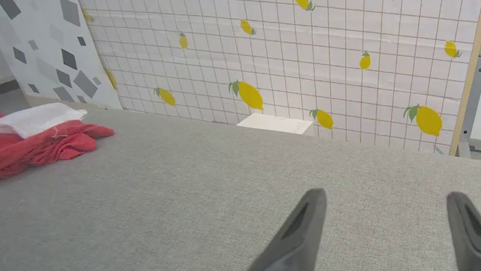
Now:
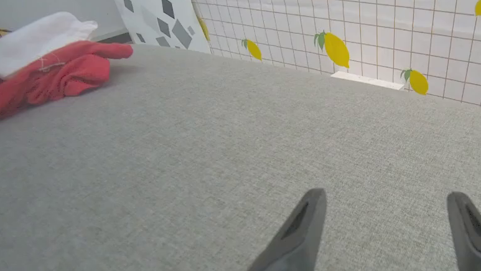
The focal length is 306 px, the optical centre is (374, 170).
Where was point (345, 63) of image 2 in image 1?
[259, 106]
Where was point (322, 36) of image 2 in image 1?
[235, 84]
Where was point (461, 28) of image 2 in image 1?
[352, 78]
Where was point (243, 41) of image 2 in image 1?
[155, 89]
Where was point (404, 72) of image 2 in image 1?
[312, 111]
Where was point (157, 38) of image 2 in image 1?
[55, 89]
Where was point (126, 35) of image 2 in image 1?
[12, 84]
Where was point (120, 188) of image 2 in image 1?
[147, 213]
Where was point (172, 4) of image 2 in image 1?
[75, 56]
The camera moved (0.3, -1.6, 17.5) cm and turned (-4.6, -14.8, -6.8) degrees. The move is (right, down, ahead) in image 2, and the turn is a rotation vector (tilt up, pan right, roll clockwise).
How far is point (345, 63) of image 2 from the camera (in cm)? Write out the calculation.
In image 1: (259, 106)
Lens distortion: small
Without the rotation = (259, 106) rotated by (4.6, 14.8, 6.8) degrees = (351, 76)
Disparity in y = 76 - 63 = 13 px
Pixels from centre = 76 - 170 = -94 px
Depth = (focal length * move down - pixels from centre * move ahead) / disparity = (306 * (-1.6) - (-94) * 17.5) / 13 = (-489.6 - (-1645)) / 13 = 1155.4 / 13 = 88.9 cm
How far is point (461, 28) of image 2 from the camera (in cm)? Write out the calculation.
In image 1: (352, 78)
Lens distortion: small
Without the rotation = (352, 78) rotated by (4.6, 14.8, 6.8) degrees = (445, 51)
Disparity in y = 51 - 28 = 23 px
Pixels from centre = 51 - 170 = -119 px
Depth = (focal length * move down - pixels from centre * move ahead) / disparity = (306 * (-1.6) - (-119) * 17.5) / 23 = (-489.6 - (-2082.5)) / 23 = 1592.9 / 23 = 69.3 cm
